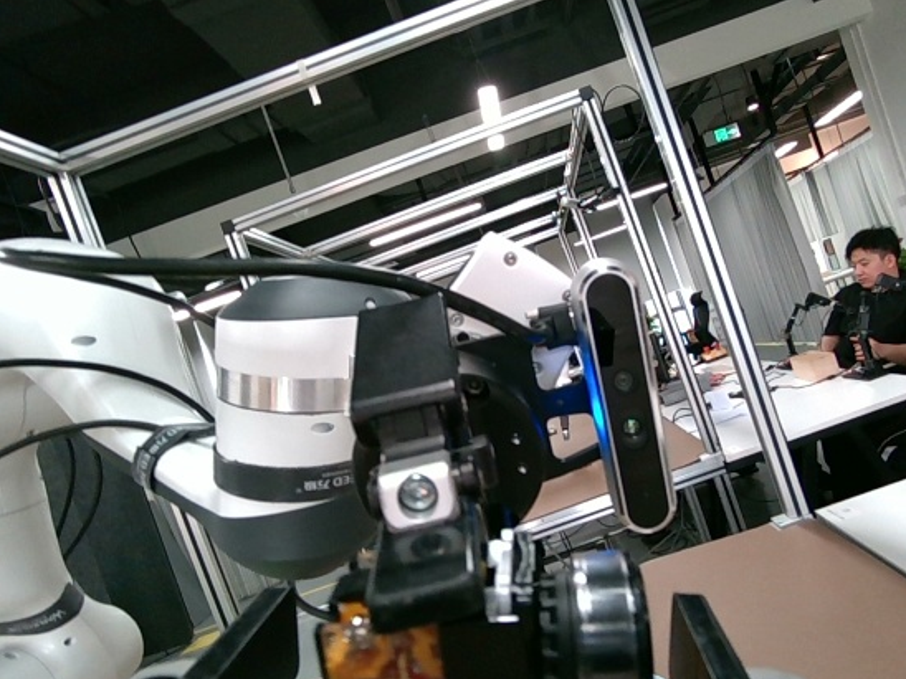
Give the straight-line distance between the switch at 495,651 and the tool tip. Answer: about 0.019 m
